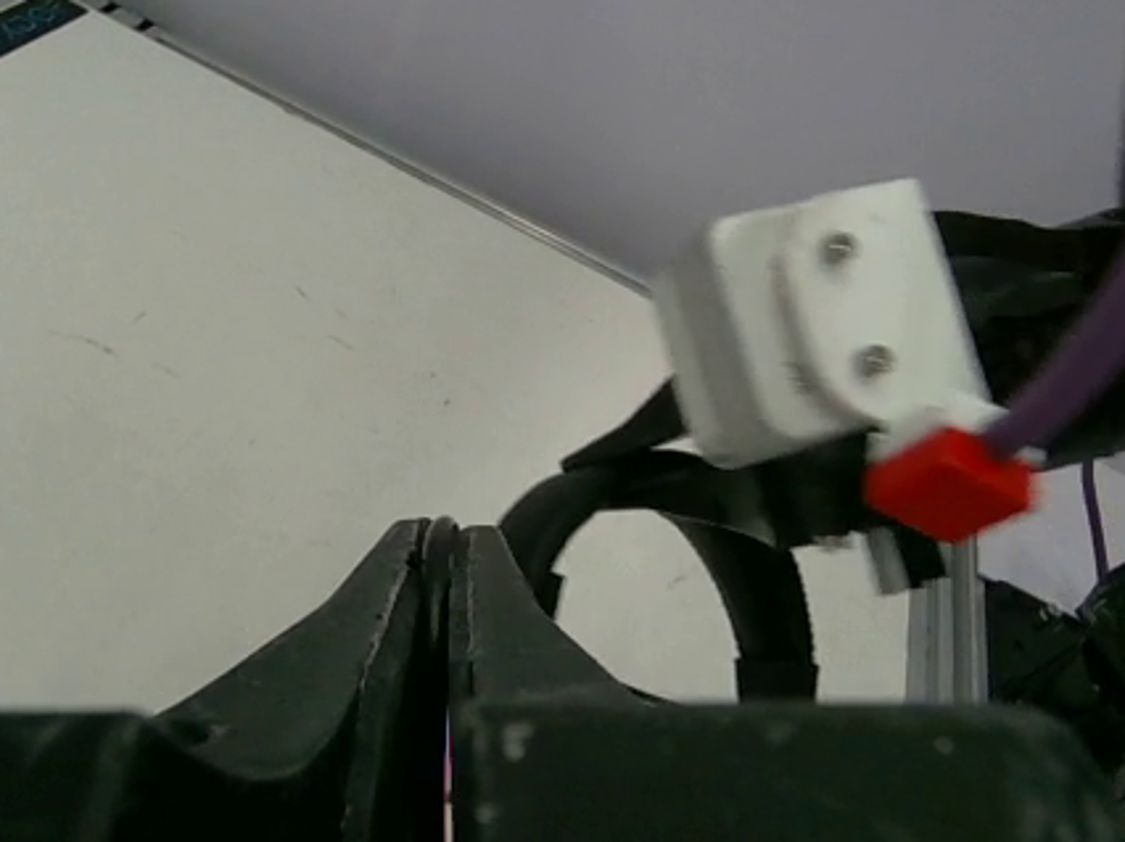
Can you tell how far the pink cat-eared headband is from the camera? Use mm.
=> Not in view
